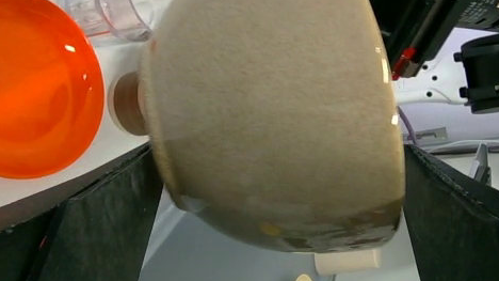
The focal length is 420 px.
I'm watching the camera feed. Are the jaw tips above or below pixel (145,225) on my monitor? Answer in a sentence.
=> In the picture, the jaw tips are above pixel (145,225).
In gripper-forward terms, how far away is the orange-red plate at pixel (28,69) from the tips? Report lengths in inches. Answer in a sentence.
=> The along-axis distance from the fingertips to the orange-red plate at pixel (28,69) works out to 5.9 inches.
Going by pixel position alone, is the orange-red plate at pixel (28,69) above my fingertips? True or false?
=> True.
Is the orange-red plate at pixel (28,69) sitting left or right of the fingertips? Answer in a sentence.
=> The lateral correction needed for the orange-red plate at pixel (28,69) is to the left.
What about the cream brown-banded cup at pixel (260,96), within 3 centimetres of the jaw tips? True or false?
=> false
